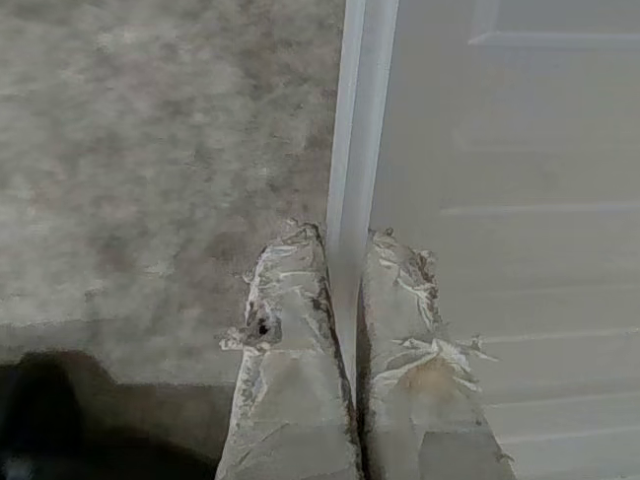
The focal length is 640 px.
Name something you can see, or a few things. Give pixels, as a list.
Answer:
- translucent ribbed lid (638, 273)

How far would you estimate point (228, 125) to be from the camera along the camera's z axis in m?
0.529

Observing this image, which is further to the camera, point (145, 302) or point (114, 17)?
point (145, 302)

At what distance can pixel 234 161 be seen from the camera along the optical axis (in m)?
0.538

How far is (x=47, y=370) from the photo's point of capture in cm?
57.0

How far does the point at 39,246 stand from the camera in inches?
22.54

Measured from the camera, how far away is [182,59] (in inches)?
20.28

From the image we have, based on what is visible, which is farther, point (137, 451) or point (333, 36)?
point (137, 451)

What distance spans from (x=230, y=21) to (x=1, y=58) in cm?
19.6

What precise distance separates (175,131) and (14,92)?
0.463 ft

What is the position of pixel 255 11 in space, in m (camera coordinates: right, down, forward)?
(-0.051, -0.176, 0.501)

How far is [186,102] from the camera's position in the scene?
525 millimetres

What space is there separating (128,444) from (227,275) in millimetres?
222

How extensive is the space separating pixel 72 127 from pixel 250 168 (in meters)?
0.157

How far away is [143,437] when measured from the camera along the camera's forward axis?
639mm

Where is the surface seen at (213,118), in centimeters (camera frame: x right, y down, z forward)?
(-8.9, -9.9, 52.8)

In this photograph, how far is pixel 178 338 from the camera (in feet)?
1.950

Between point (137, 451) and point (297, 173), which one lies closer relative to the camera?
point (297, 173)
